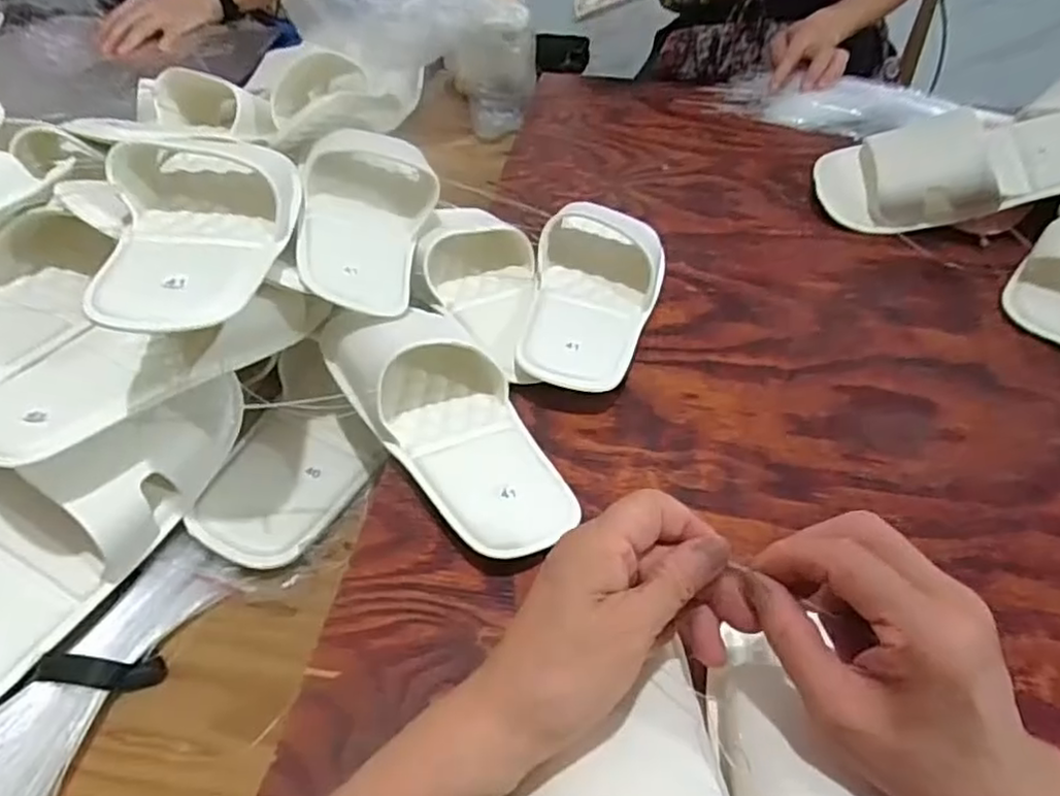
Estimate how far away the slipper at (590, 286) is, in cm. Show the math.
Opposite edges: (610, 208), (572, 390)
Real span across the line of sight ~ 14.1 cm
Apparent span = sqrt((610 - 572)**2 + (390 - 208)**2) = 186 px
Focal length ~ 700 px
Distance from the camera = focal length * real span / apparent span = 700 * 14.1 / 186 = 53.1 cm
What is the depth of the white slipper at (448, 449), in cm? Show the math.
Opposite edges: (343, 310), (542, 551)
Real span across the line of sight ~ 19.8 cm
Apparent span = sqrt((542 - 343)**2 + (551 - 310)**2) = 313 px
Distance from the camera = focal length * real span / apparent span = 700 * 19.8 / 313 = 44.3 cm
